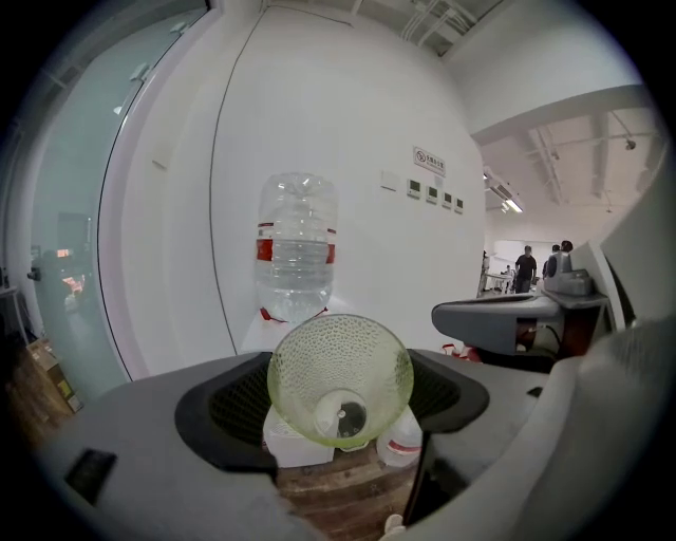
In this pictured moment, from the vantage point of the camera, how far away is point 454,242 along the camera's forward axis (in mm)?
896

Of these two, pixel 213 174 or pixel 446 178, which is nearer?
pixel 213 174

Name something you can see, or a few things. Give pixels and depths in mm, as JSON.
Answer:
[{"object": "red label", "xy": [264, 249], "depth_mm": 400}, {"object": "cup", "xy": [340, 379], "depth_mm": 98}]

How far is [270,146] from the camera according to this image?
52.7 cm

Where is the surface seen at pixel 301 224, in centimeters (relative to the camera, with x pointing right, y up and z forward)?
(-9.6, 12.0, 39.7)

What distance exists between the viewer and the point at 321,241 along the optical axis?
0.425m

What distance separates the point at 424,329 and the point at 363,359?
3.322 ft

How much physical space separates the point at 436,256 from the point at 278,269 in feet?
2.873

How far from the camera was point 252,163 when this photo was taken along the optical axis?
1.704 feet

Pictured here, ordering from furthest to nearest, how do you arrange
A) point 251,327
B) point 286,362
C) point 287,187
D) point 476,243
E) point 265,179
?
point 476,243, point 265,179, point 251,327, point 287,187, point 286,362

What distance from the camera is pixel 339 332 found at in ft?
0.350

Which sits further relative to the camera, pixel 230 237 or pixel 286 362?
pixel 230 237

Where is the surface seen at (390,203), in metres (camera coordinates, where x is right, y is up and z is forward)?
(0.252, 0.330, 0.723)

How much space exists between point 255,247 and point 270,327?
0.310 m

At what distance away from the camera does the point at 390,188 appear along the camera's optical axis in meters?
0.712

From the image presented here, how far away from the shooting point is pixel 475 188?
2.995ft

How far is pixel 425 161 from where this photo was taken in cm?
74.9

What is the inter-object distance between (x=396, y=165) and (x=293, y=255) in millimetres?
719
